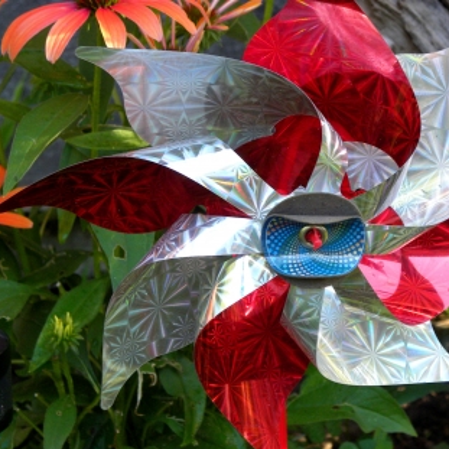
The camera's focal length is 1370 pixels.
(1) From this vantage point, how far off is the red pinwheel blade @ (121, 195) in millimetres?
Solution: 635
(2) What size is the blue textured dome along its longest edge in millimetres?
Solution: 47
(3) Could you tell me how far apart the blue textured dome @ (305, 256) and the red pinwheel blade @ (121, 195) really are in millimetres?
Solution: 90
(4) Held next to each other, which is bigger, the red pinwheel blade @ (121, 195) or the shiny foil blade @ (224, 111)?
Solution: shiny foil blade
